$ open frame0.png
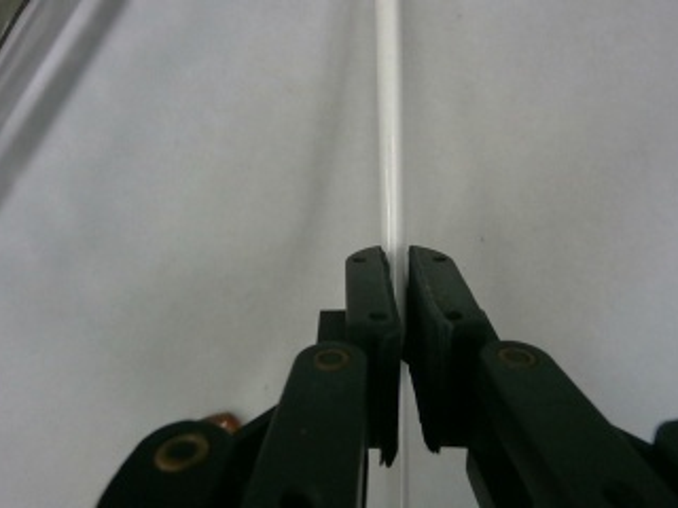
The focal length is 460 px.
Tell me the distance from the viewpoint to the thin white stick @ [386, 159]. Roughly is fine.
14 centimetres.
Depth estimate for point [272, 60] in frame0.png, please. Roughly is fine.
14 centimetres.
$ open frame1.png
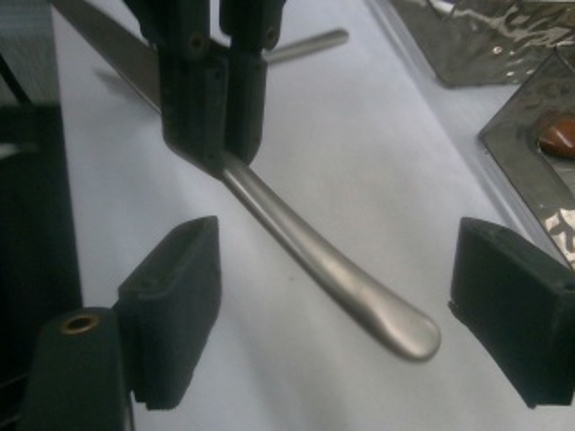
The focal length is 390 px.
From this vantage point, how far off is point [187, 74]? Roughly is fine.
12 centimetres.
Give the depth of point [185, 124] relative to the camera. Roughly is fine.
13 centimetres.
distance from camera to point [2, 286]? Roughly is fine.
19 centimetres.
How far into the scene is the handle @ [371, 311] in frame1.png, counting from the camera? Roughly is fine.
13 centimetres.
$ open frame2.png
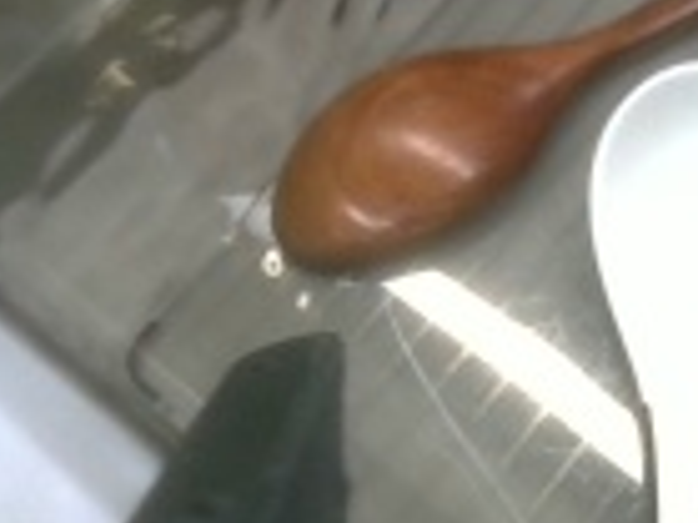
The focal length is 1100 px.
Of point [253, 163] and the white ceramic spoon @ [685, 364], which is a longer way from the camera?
Point [253, 163].
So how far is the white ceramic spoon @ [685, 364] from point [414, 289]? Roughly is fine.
6 centimetres.
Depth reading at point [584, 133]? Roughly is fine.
24 centimetres.
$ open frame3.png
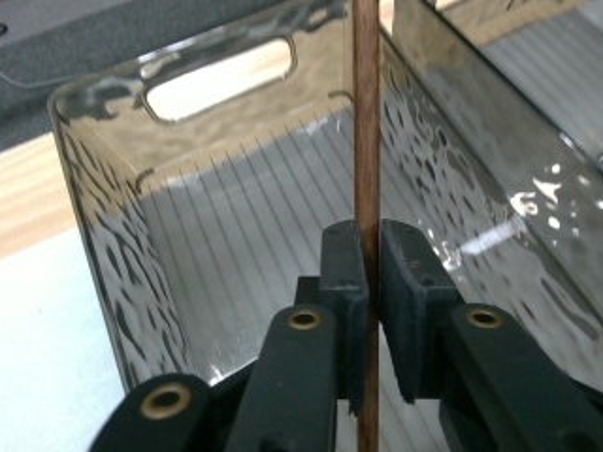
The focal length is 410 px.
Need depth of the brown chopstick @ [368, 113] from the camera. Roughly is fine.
9 centimetres.
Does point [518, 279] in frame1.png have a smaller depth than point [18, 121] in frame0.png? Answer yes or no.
Yes.
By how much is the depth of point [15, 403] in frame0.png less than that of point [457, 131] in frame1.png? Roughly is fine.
14 centimetres.
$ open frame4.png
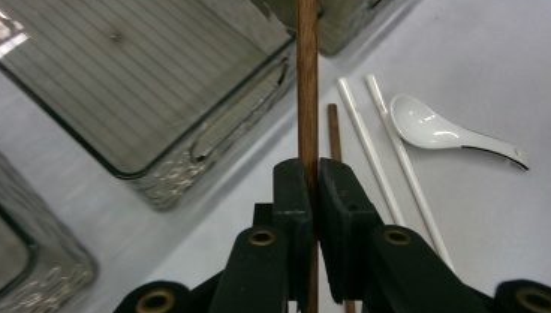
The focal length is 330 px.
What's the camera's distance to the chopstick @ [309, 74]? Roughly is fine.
9 centimetres.
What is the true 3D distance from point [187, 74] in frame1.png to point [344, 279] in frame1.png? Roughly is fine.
8 centimetres.
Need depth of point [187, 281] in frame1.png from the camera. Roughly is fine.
8 centimetres.
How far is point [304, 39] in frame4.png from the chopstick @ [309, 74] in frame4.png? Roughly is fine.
1 centimetre.
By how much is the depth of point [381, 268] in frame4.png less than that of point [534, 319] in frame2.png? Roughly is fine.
16 centimetres.
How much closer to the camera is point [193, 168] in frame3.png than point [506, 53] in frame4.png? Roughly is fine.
6 centimetres.
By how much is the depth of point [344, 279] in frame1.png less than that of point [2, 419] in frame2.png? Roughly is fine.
10 centimetres.
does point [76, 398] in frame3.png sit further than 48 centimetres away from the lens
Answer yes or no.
No.
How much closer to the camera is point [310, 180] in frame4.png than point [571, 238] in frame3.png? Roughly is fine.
9 centimetres.
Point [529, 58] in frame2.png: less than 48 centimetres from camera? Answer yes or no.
Yes.
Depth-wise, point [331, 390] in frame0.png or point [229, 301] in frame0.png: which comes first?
Point [331, 390] in frame0.png.
